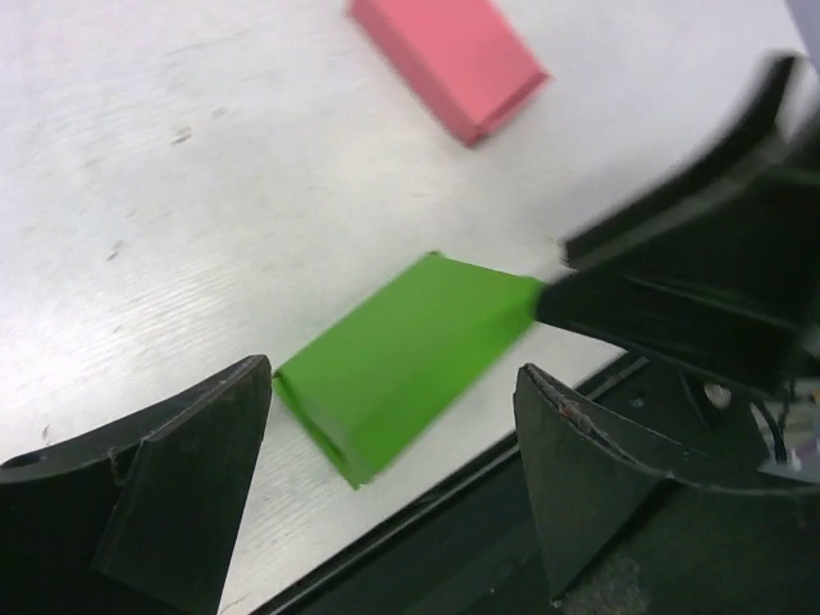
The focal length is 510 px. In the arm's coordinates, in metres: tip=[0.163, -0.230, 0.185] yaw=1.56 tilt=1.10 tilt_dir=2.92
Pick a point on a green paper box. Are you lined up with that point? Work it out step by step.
Green paper box: at (379, 374)
Where the gripper would land if lowered straight down: (318, 381)
Gap right in the image ≈ 0.022 m
Gap up in the image ≈ 0.002 m
Image right, in the arm's axes = (cos(yaw), sin(yaw)) = (cos(1.56), sin(1.56)) = (0.011, 1.000)
Image up, in the arm's axes = (-sin(yaw), cos(yaw)) = (-1.000, 0.011)
Move = gap right * image right + gap up * image up = 0.022 * (0.011, 1.000) + 0.002 * (-1.000, 0.011) = (-0.002, 0.022) m
Target = tip + move = (0.163, -0.230) + (-0.002, 0.022) = (0.161, -0.208) m
Length of the move = sqrt((-0.002)^2 + 0.022^2) = 0.022 m
Lined up (within 0.02 m)? 0.022 >= 0.02, so no
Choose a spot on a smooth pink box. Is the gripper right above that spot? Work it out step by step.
Smooth pink box: at (456, 51)
Where the gripper would land if lowered straight down: (318, 381)
Gap right in the image ≈ 0.091 m
Gap up in the image ≈ 0.224 m
Image right, in the arm's axes = (cos(yaw), sin(yaw)) = (cos(1.56), sin(1.56)) = (0.011, 1.000)
Image up, in the arm's axes = (-sin(yaw), cos(yaw)) = (-1.000, 0.011)
Move = gap right * image right + gap up * image up = 0.091 * (0.011, 1.000) + 0.224 * (-1.000, 0.011) = (-0.223, 0.093) m
Target = tip + move = (0.163, -0.230) + (-0.223, 0.093) = (-0.060, -0.137) m
Length of the move = sqrt((-0.223)^2 + 0.093^2) = 0.242 m
Lined up (within 0.02 m)? 0.242 >= 0.02, so no
